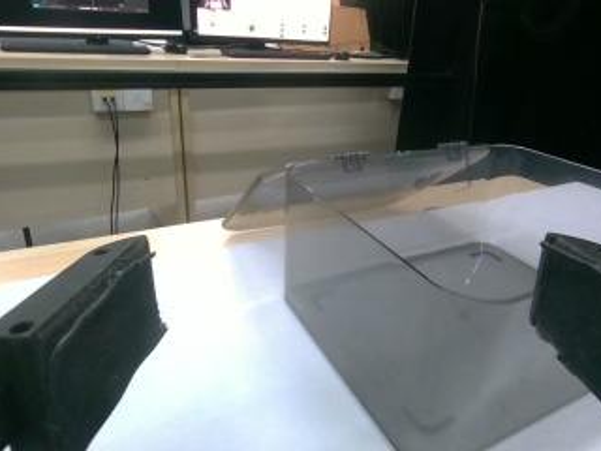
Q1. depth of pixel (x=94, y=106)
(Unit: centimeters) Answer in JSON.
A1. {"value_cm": 121.0}

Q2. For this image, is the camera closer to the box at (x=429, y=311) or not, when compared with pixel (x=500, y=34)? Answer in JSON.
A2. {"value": true}

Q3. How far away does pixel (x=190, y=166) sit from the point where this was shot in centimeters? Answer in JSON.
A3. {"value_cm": 147.5}

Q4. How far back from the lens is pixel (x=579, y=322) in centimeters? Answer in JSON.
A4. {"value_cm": 8.2}

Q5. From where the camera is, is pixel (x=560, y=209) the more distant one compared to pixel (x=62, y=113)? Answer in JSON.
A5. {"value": false}

